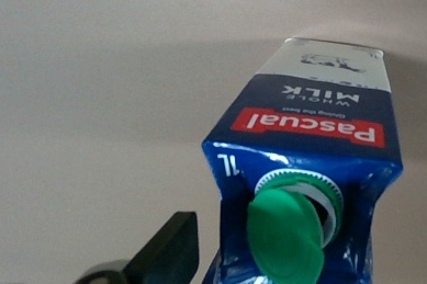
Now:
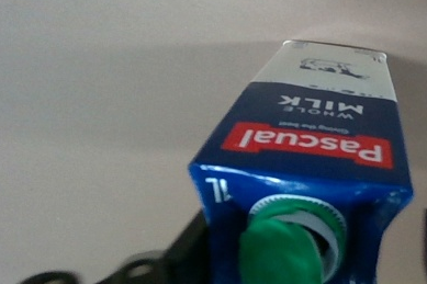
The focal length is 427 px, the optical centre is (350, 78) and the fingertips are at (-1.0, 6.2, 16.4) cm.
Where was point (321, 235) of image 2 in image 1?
[320, 204]
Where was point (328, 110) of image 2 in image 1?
[327, 98]
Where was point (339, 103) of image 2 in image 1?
[337, 93]
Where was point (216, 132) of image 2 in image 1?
[226, 115]
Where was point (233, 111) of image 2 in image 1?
[240, 98]
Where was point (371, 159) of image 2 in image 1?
[365, 139]
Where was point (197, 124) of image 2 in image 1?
[202, 118]
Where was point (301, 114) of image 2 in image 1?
[302, 101]
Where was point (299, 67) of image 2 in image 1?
[300, 61]
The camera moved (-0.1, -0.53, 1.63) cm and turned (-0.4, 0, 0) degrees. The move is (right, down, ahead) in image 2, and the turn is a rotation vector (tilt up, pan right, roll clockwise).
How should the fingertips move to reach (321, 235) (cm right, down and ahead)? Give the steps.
Same point in image 1: (320, 204)
Lens distortion: small
Corrected for the turn = (320, 204) rotated by (0.4, 0, 0) degrees = (320, 201)
Parallax in y = 201 − 235 = -34 px
Pixels from centre = 201 − 78 = 123 px
Depth = (focal length × move down − pixels from centre × move ahead) / parallax = (427 × (-0.53) − 123 × 1.63) / (-34) = (-226.31 − 200.49) / (-34) = -426.8 / (-34) = 12.6 cm
Right of the camera = (x − centre x) × depth / focal length = (321 − 350) × 12.6 / 427 = -0.9 cm
Down from the camera = (y − centre y) × depth / focal length = (235 − 78) × 12.6 / 427 = 4.6 cm
From the fingertips = (right, down, depth) − fingertips = (-0.9, 4.6, 12.6) − (-1.0, 6.2, 16.4) = (0.1, -1.6, -3.8) cm
Between the fingers? no
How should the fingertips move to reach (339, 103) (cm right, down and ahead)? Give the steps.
Same point in image 1: (337, 93)
Lens distortion: small
Corrected for the turn = (337, 93) rotated by (0.4, 0, 0) degrees = (337, 90)
Parallax in y = 90 − 103 = -13 px
Pixels from centre = 90 − 78 = 12 px
Depth = (focal length × move down − pixels from centre × move ahead) / parallax = (427 × (-0.53) − 12 × 1.63) / (-13) = (-226.31 − 19.56) / (-13) = -245.87 / (-13) = 18.9 cm
Right of the camera = (x − centre x) × depth / focal length = (339 − 350) × 18.9 / 427 = -0.5 cm
Down from the camera = (y − centre y) × depth / focal length = (103 − 78) × 18.9 / 427 = 1.1 cm
From the fingertips = (right, down, depth) − fingertips = (-0.5, 1.1, 18.9) − (-1.0, 6.2, 16.4) = (0.5, -5.1, 2.5) cm
Between the fingers? no
